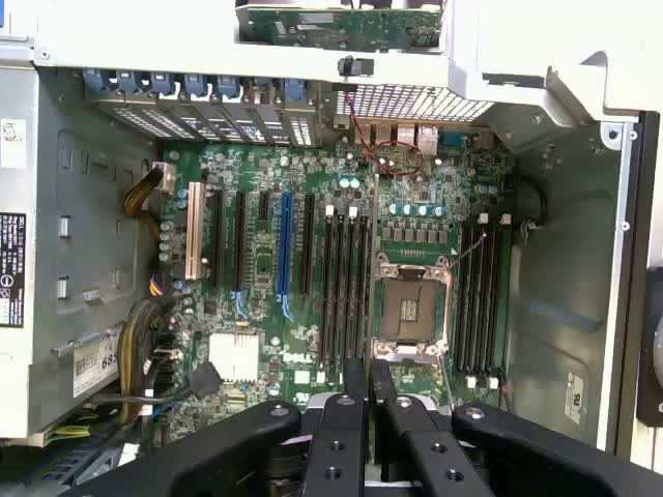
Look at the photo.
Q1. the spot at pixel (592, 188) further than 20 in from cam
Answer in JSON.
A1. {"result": false}

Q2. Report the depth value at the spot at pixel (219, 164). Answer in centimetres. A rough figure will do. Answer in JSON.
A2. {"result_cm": 37}

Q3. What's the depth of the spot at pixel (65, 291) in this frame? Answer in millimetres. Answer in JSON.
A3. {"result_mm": 255}

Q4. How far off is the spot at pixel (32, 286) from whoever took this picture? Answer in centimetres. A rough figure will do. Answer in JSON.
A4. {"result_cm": 23}

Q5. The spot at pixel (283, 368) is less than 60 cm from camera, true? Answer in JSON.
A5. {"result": true}

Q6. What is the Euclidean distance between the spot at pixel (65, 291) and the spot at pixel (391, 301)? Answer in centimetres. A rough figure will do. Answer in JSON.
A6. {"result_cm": 25}

